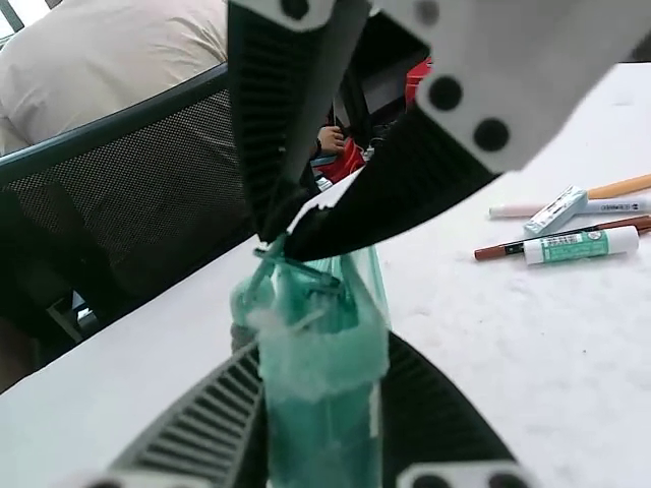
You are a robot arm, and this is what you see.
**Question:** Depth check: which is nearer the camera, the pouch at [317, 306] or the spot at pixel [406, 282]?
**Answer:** The pouch at [317, 306]

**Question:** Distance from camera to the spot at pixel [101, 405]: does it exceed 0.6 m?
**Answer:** No

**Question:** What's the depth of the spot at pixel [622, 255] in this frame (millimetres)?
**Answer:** Approx. 360 mm

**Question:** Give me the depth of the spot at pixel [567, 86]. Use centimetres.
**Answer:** Approx. 7.3 cm

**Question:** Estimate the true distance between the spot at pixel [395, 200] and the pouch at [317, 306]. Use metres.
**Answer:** Approx. 0.034 m

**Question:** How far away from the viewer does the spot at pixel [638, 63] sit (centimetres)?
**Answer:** Approx. 59.4 cm

